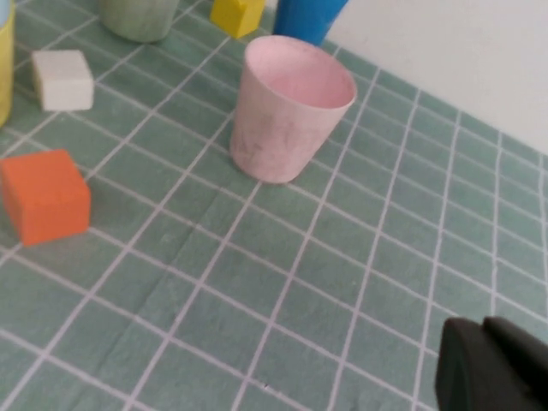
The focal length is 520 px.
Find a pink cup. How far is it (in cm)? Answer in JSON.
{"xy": [291, 108], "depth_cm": 32.1}
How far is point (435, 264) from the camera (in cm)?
39.9
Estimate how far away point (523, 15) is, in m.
0.499
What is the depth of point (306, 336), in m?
0.317
